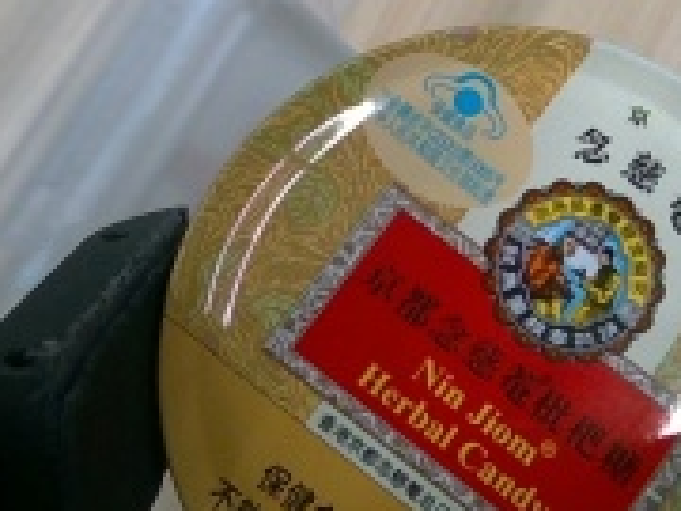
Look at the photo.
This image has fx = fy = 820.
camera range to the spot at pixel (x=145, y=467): 8.7 cm
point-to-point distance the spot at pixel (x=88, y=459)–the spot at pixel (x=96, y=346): 1.0 cm
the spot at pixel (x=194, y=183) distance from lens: 22.6 cm
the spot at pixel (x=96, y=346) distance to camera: 7.6 cm
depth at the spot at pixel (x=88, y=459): 7.4 cm
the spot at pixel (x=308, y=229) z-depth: 8.1 cm
